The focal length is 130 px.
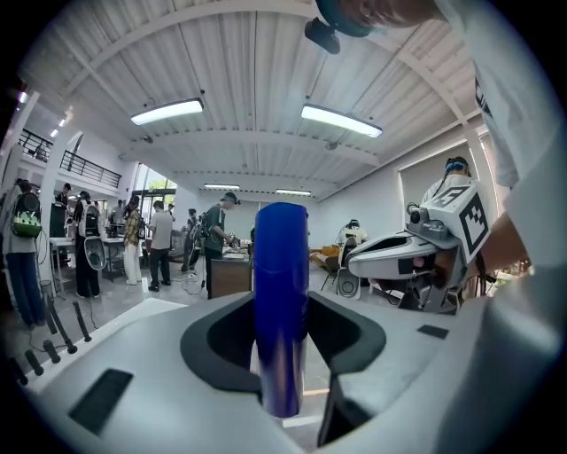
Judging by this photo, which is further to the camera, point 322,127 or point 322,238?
point 322,238

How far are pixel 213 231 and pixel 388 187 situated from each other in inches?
145.69

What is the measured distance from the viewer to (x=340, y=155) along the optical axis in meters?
2.41

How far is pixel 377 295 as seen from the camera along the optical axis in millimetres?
2140

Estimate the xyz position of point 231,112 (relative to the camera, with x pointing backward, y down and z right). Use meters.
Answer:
(-1.623, -1.779, -0.783)

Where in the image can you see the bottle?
(281, 301)

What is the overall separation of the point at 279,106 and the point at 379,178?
2.83 meters

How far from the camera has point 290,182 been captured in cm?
428.3

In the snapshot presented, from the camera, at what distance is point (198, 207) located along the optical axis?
4587 mm

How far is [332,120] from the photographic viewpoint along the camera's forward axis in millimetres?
1403

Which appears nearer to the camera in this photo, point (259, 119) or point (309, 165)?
point (259, 119)

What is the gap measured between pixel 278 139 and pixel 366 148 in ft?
5.99

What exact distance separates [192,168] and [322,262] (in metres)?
5.03

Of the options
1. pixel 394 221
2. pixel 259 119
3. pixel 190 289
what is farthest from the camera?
pixel 394 221

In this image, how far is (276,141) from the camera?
2.20 meters

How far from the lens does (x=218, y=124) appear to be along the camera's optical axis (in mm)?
1864

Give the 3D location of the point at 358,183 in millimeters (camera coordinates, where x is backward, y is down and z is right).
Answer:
(-3538, -1295, 2238)

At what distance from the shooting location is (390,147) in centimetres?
206.9
